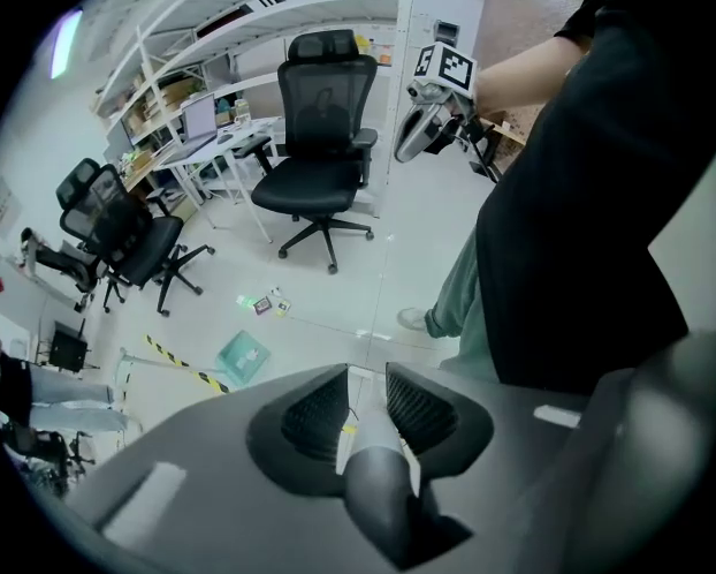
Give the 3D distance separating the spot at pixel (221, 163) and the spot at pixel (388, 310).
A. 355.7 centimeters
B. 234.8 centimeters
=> B. 234.8 centimeters
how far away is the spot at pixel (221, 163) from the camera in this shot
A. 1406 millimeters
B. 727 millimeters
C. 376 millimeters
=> A. 1406 millimeters
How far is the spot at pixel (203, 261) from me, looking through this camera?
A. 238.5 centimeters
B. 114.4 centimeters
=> B. 114.4 centimeters
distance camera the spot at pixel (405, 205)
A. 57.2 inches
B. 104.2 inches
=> A. 57.2 inches
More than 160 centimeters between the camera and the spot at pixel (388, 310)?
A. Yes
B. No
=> B. No
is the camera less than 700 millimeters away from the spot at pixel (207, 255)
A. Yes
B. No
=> B. No
